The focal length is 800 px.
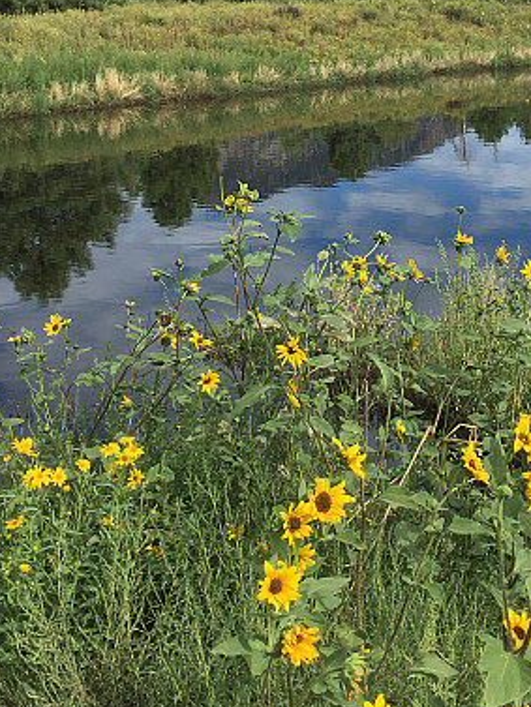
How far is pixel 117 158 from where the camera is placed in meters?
14.8

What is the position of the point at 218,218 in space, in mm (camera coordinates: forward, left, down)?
(11140, 634, -1906)

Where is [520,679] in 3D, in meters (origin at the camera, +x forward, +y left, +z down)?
(1.38, -0.43, 0.53)

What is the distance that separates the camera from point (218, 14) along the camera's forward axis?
2890 centimetres

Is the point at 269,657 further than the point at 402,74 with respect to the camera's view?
No

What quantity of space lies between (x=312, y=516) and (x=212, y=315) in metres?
5.43

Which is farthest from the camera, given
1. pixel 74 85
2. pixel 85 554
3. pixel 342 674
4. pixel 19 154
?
pixel 74 85

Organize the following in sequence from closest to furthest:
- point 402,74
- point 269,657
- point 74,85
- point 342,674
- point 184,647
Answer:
point 269,657, point 342,674, point 184,647, point 74,85, point 402,74

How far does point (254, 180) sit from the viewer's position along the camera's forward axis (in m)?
13.3

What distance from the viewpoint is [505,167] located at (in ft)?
46.8

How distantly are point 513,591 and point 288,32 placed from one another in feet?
96.0

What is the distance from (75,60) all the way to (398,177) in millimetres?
10656

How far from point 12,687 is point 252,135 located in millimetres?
15420

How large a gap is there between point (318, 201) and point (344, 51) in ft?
57.3

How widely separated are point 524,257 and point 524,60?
24.9 meters

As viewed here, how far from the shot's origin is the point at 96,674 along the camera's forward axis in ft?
9.62

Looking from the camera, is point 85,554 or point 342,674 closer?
point 342,674

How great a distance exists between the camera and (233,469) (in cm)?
391

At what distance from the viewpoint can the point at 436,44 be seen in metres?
29.5

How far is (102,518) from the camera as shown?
3.40 meters

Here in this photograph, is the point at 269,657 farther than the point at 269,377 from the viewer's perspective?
No

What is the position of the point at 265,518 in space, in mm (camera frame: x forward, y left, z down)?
(3493, -17, 657)

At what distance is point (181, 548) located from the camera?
3.48 meters
